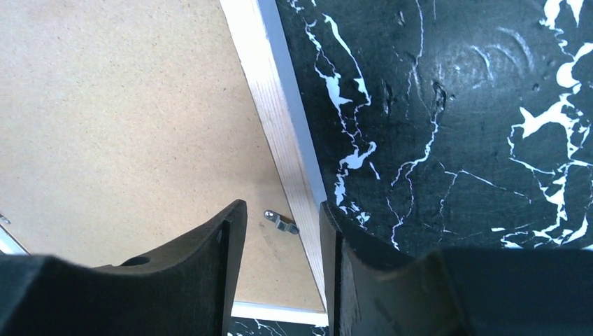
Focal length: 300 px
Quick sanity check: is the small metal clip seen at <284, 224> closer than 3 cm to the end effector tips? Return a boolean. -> False
